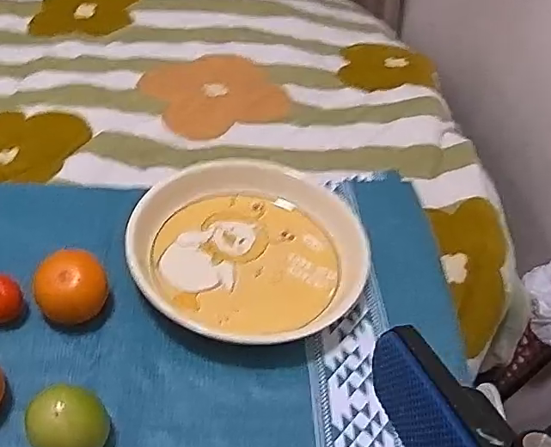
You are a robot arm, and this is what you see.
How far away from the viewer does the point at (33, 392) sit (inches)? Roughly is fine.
13 in
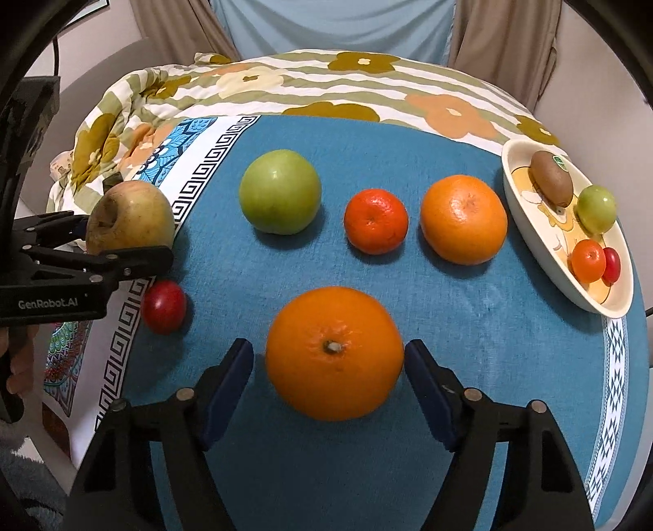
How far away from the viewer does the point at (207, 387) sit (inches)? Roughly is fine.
3 in
